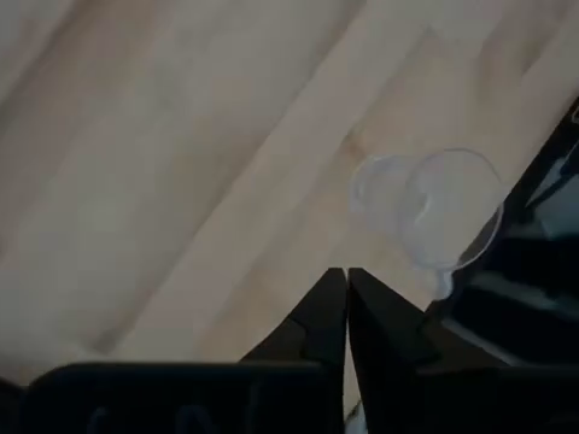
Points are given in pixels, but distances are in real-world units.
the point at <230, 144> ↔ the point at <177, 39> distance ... 7.3 cm
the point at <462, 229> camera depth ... 33.1 cm
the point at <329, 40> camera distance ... 27.5 cm
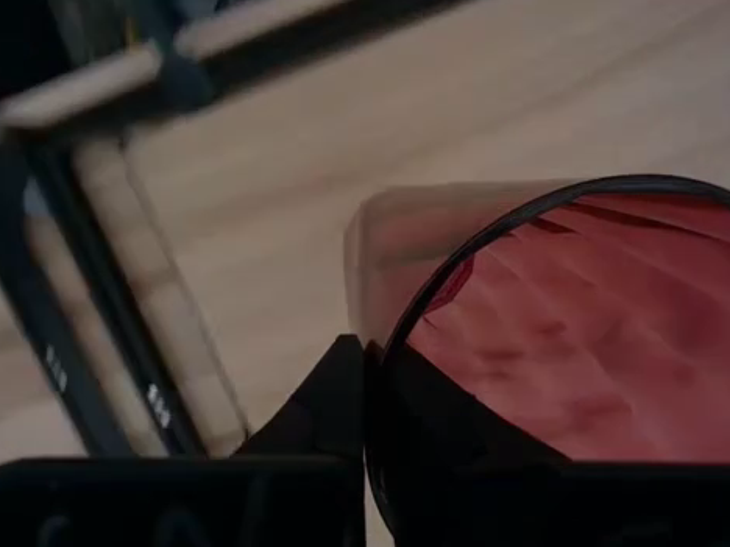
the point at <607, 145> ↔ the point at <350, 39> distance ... 15.8 cm
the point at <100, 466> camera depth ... 3.4 cm
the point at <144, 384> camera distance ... 34.3 cm
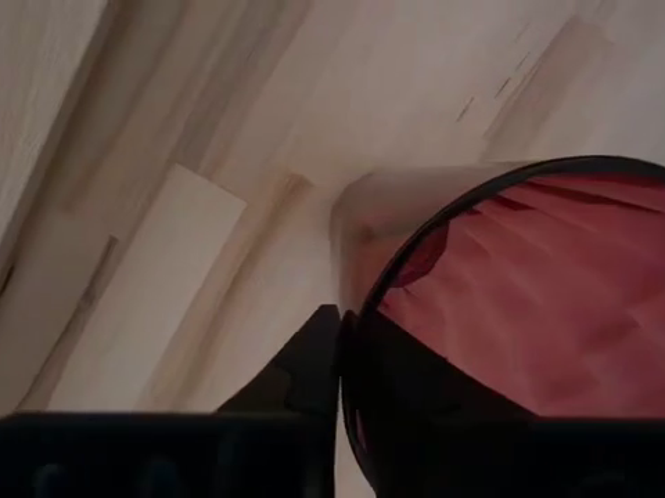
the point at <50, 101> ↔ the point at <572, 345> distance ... 20.7 cm
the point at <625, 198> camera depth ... 12.6 cm
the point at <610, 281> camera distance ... 13.3 cm
